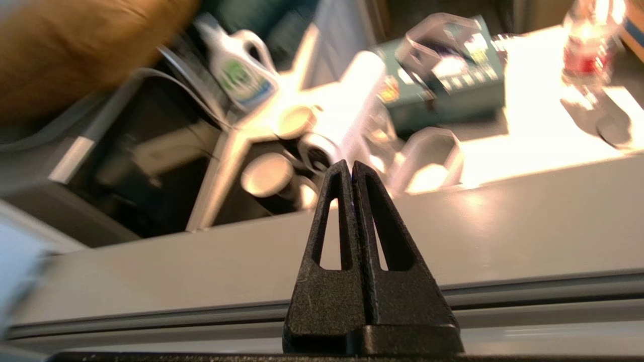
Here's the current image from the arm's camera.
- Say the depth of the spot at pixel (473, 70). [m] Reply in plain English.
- Somewhere near 0.564 metres.
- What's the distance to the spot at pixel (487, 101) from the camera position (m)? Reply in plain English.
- 0.575 metres, roughly.
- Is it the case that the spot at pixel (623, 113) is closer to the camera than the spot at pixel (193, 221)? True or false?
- True
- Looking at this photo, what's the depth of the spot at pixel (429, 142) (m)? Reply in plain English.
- About 0.588 metres from the camera.
